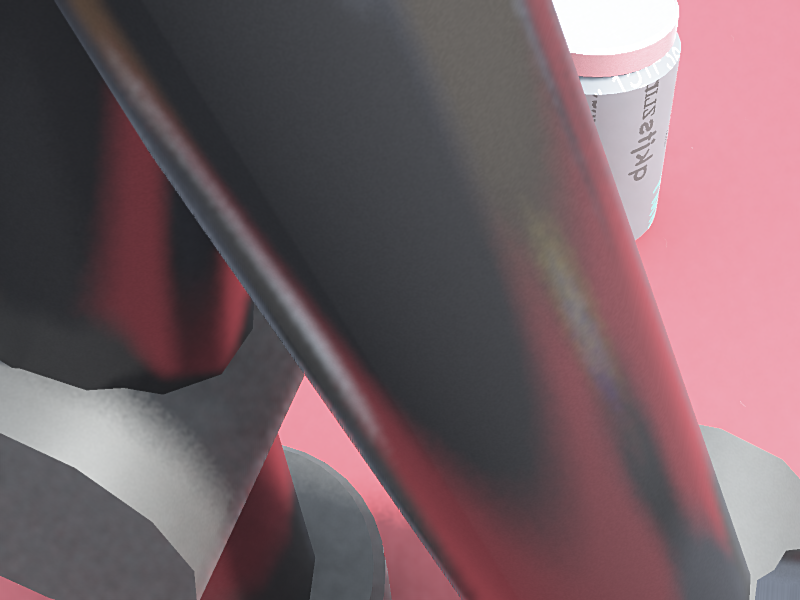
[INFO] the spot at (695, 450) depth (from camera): 223 mm
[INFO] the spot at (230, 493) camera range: 243 mm
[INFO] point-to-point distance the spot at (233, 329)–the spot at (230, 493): 41 mm
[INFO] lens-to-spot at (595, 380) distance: 182 mm
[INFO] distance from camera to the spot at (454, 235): 154 mm
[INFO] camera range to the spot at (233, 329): 234 mm
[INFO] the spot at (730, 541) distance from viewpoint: 248 mm
